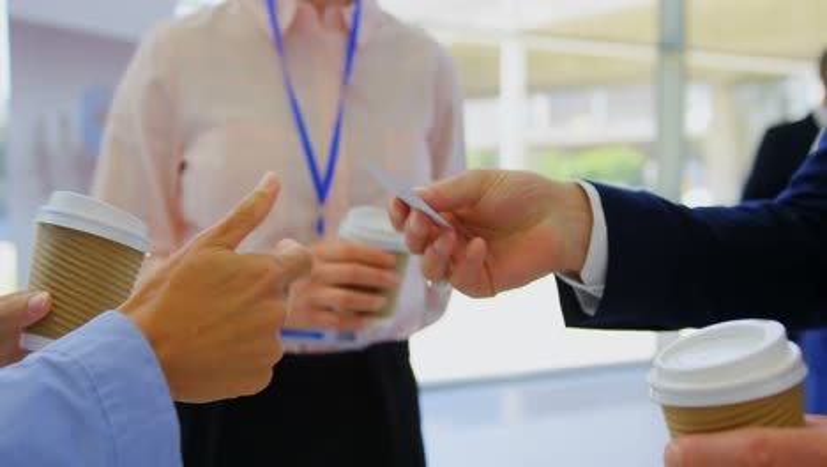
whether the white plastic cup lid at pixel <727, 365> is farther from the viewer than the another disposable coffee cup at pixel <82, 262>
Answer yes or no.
no

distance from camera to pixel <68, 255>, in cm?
79.8

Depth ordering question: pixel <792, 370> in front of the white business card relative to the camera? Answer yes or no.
yes

